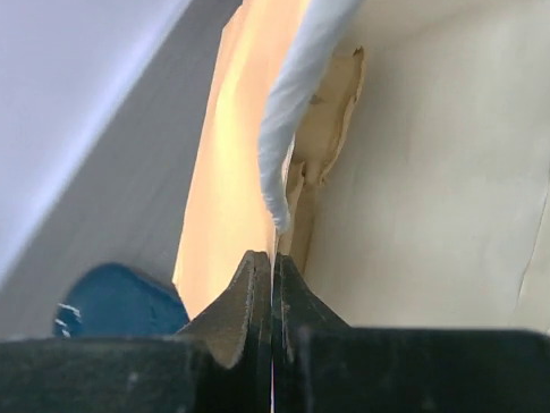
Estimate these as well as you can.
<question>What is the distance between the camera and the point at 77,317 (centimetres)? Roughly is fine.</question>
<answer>53 cm</answer>
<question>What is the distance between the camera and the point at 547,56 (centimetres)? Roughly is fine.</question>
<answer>24 cm</answer>
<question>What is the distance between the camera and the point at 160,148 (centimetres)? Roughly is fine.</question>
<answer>59 cm</answer>
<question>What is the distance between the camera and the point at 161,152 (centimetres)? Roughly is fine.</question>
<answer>59 cm</answer>
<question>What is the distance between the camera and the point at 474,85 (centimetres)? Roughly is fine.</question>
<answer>24 cm</answer>
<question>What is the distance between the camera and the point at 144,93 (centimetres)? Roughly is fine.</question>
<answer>64 cm</answer>
